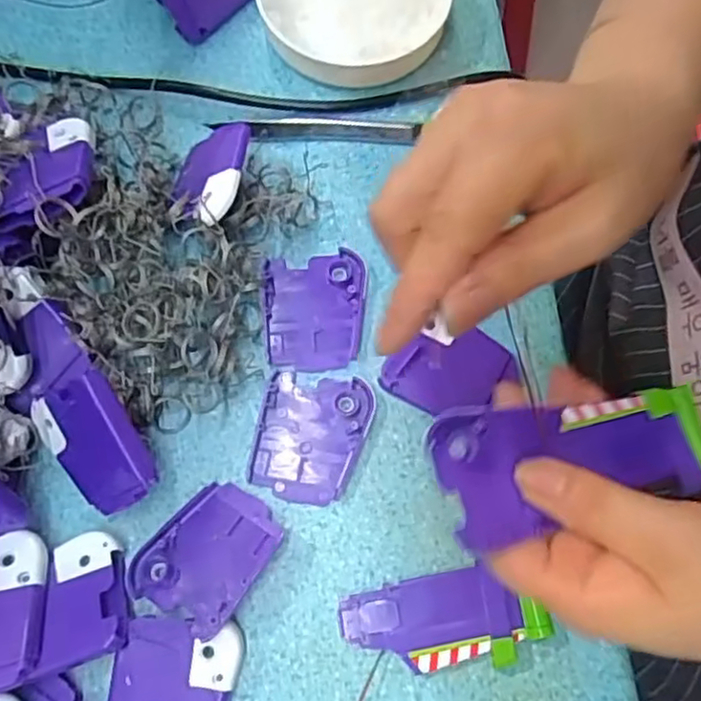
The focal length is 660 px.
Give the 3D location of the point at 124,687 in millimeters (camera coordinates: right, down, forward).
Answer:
(-94, 141, 283)

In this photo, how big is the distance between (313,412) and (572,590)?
5.63 inches

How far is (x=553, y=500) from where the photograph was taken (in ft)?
0.806

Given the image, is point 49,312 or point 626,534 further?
point 49,312

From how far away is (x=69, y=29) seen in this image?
0.389 meters

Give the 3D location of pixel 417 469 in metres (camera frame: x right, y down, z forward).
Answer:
(0.033, 0.057, 0.320)

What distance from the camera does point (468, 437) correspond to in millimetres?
259

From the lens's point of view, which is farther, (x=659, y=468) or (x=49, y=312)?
(x=49, y=312)

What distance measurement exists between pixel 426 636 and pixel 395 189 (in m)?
0.195

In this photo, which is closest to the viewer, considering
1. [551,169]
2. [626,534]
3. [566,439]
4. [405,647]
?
[551,169]

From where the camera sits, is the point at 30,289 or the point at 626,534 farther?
the point at 30,289

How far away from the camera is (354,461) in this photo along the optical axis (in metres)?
0.320

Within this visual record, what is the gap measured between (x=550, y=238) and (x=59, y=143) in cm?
24.2

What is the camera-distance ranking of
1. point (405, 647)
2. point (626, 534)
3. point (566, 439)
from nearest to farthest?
point (626, 534), point (566, 439), point (405, 647)

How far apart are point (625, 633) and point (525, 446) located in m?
0.074

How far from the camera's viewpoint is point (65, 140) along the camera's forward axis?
1.058 feet

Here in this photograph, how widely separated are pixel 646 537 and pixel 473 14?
1.023 feet

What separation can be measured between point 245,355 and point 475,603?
159mm

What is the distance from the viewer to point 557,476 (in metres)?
0.249

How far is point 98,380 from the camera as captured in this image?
0.953 feet

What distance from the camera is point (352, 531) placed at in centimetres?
31.2

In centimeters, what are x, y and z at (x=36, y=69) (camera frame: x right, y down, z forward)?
(-17.7, -16.0, 37.9)

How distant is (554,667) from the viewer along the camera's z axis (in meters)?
0.294
